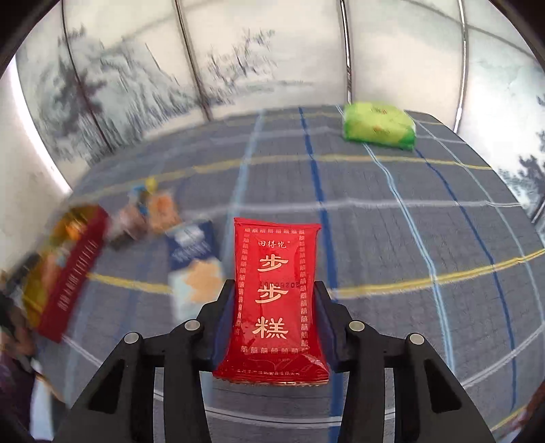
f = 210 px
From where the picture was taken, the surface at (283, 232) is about 121 mm away.
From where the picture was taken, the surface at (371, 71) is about 469 mm away.
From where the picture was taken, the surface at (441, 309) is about 138 mm away.
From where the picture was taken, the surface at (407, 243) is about 190 mm away.
